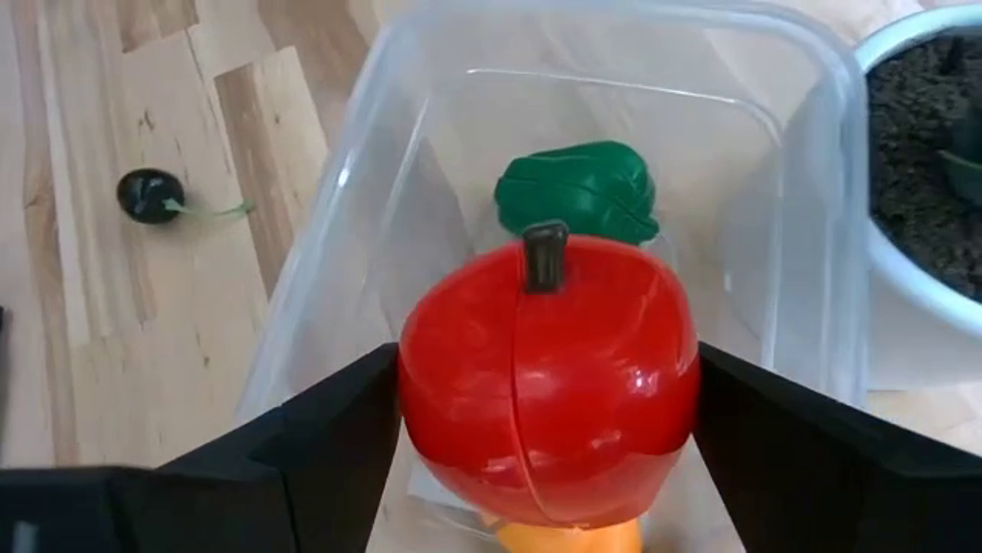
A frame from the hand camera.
> If the gripper swept sideways toward the tupperware, which of its sides, right or left, would the gripper reach last, as seen from the camera?
Left
> In the camera image, the tupperware is present on which side of the red apple: right or left?
Left
> Suppose a radar at the camera lens pinged once. Would the echo off the tupperware arrive after the echo off the red apple?
Yes
> Trimming the image upward from its lower edge, which of the tupperware or the red apple is the first to be trimmed off?
The red apple
> A robot must accept the correct claim about distance to the camera. Which does it accept: the red apple is nearer or the tupperware is nearer?
The red apple is nearer
> Does a band rising from the image's bottom edge touch the red apple before it touches the tupperware?
Yes
